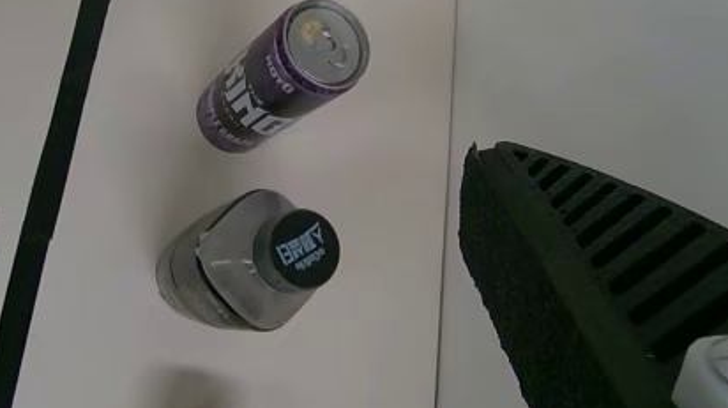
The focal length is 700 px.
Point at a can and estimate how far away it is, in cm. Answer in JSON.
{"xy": [306, 59], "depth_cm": 38.2}
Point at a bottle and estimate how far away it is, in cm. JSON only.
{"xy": [251, 262], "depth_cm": 34.9}
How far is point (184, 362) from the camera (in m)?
0.46
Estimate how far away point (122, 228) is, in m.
0.47
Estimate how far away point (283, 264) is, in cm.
32.8
